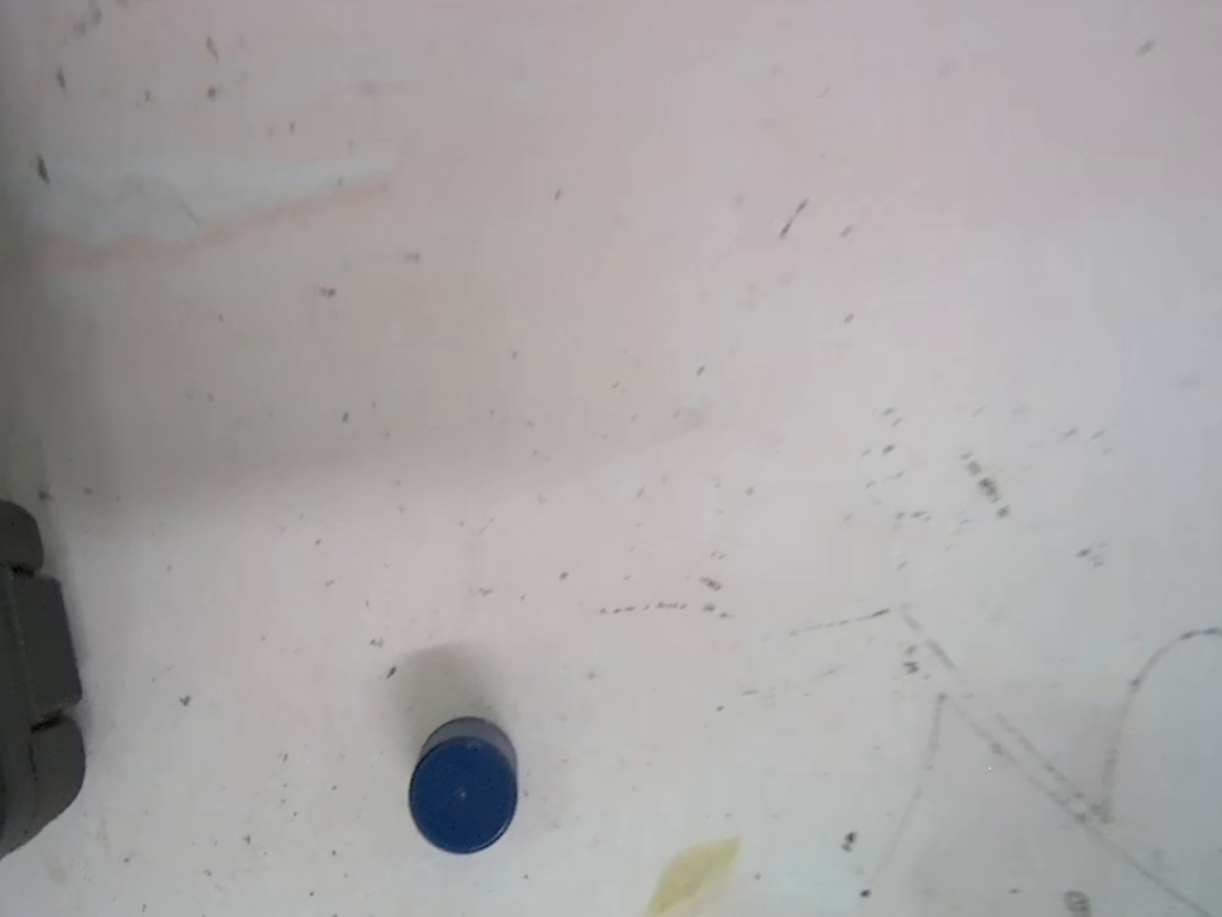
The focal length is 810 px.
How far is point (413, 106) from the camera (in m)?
0.21
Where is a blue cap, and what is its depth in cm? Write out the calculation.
Position in the image: (464, 786)
Opposite edges: (409, 785), (518, 785)
Apparent span = 518 − 409 = 109 px
True span ≈ 2.5 cm
Depth = focal length × true span / apparent span = 810 × 2.5 / 109 = 18.6 cm
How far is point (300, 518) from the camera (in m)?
0.21
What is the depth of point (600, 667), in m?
0.21
